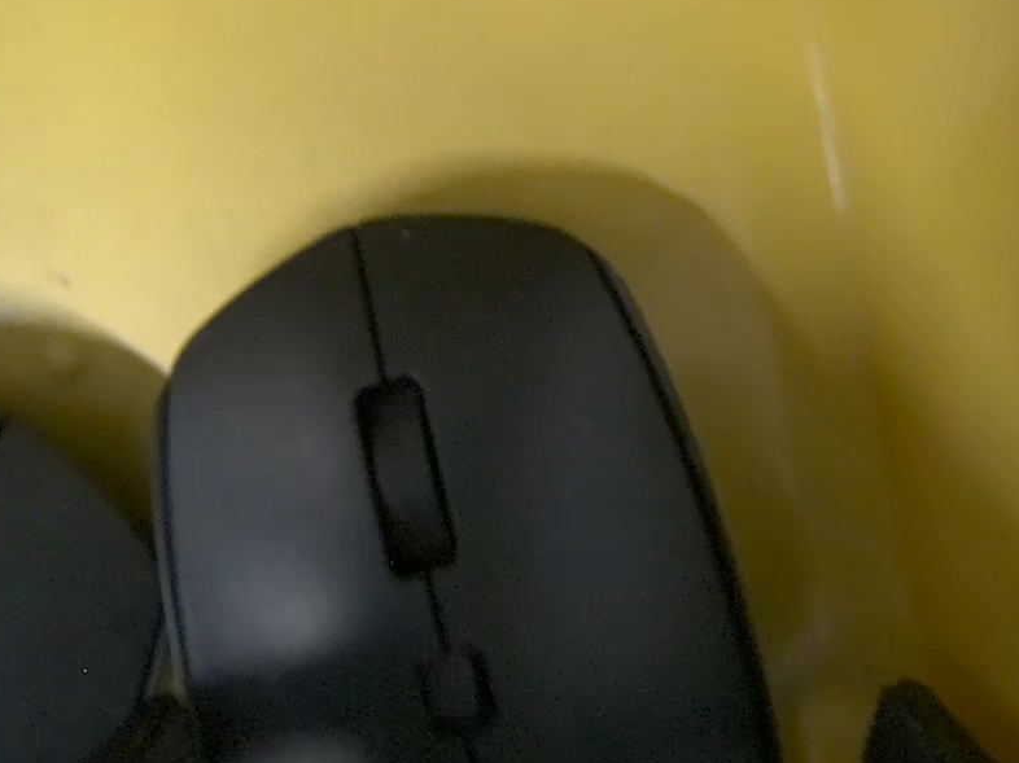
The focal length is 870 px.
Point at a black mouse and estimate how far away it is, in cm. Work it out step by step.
Location: (462, 634)
Opposite edges: (196, 722), (739, 593)
Size in the image = √((739 - 196)² + (722 - 593)²) = 558 px
True size ≈ 5.3 cm
Depth = focal length · true size / size in the image = 870 · 5.3 / 558 = 8.3 cm
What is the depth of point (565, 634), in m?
0.083
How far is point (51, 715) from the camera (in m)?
0.090
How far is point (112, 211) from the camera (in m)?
0.102
